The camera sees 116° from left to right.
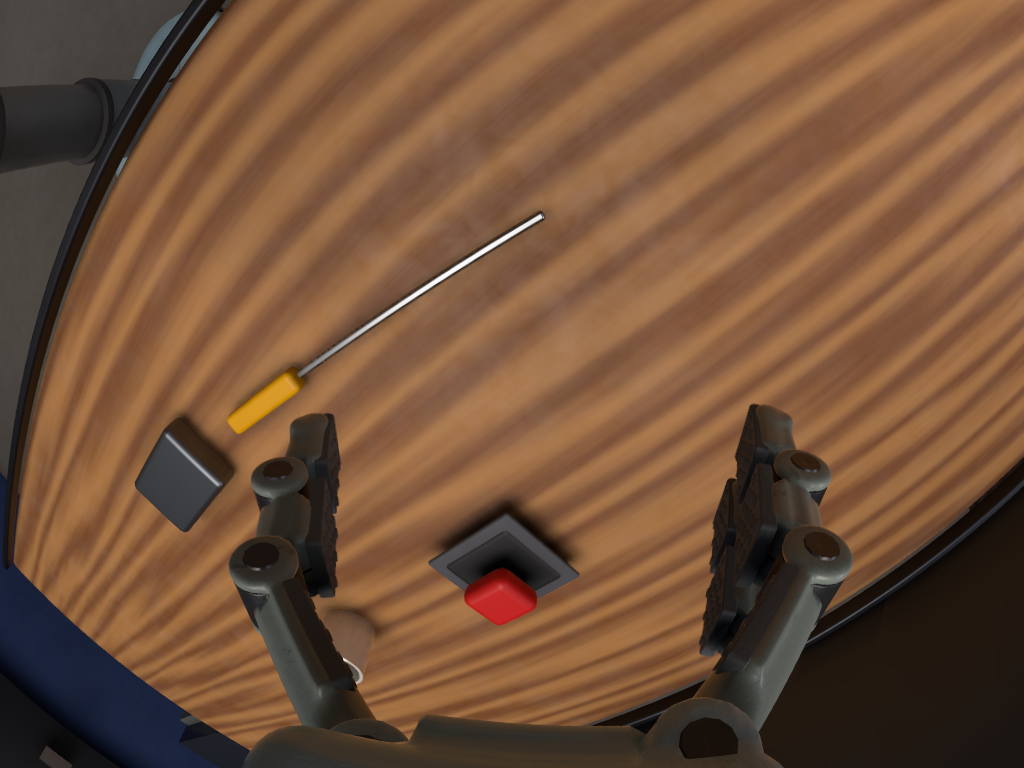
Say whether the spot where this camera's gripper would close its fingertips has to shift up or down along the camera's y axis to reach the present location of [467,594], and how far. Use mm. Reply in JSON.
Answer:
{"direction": "down", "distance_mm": 175}

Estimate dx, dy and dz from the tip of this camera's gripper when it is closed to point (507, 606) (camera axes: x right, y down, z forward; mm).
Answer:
(-11, 184, 290)

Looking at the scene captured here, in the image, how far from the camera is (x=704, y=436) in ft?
1.407

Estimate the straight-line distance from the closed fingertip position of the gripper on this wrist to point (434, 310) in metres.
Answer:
0.271

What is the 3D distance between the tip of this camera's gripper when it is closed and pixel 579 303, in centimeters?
25.8

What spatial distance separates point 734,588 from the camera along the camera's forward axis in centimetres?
10.3

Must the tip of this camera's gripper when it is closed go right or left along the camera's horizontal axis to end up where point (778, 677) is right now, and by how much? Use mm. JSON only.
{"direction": "right", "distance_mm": 33}

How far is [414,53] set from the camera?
1.008ft

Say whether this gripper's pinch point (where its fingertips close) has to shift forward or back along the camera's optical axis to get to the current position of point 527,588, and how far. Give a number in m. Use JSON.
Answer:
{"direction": "forward", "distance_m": 0.298}

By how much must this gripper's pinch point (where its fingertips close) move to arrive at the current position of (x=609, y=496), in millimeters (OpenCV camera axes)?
(85, 86, 319)

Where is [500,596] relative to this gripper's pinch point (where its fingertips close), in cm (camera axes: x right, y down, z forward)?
(-1.7, 17.1, 28.4)

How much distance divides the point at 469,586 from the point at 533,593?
0.060 metres

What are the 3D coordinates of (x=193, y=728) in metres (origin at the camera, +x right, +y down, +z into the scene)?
(-1.124, 1.216, 1.232)

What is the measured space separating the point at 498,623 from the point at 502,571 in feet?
0.201

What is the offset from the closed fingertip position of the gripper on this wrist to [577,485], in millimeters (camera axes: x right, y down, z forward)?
(54, 73, 315)

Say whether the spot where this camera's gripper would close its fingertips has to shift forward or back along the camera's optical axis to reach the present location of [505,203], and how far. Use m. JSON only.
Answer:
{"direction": "forward", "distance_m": 0.210}

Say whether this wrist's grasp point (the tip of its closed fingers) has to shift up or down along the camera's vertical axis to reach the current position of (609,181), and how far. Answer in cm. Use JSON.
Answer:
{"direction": "up", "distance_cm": 16.8}

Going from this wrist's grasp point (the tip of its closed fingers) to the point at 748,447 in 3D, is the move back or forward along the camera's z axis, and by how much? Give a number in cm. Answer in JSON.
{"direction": "back", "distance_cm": 2.6}

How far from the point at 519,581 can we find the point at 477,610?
5.0 centimetres

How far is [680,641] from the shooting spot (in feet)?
1.844
